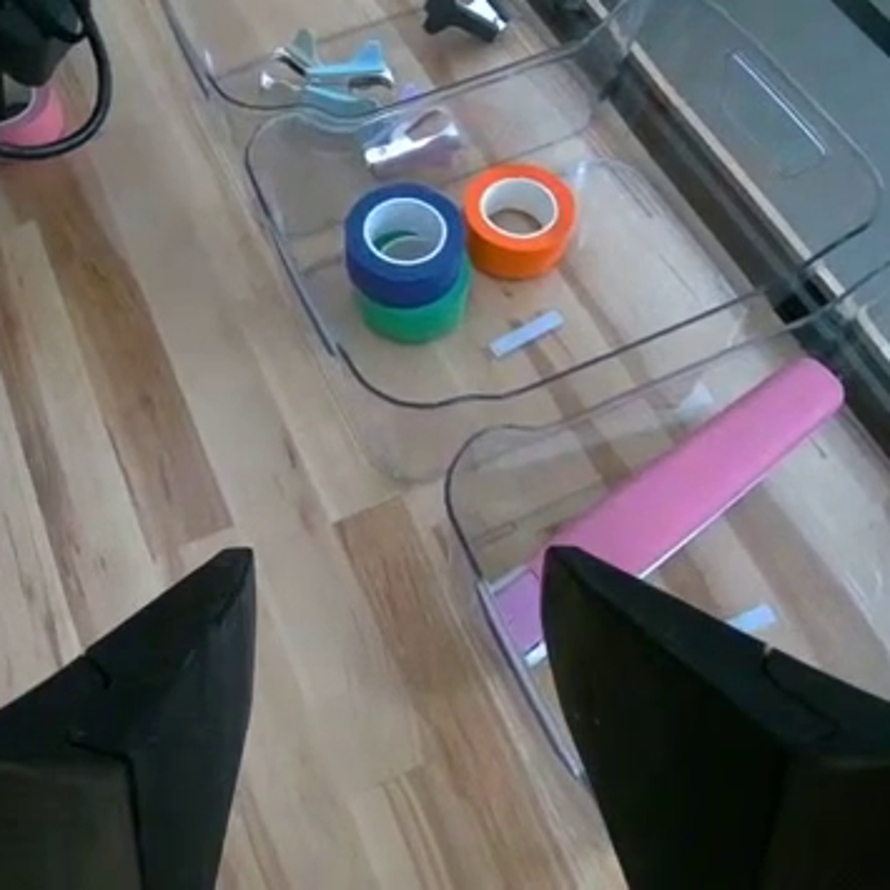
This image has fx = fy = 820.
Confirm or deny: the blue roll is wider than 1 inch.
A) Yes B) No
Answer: A
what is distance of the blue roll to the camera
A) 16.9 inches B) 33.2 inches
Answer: A
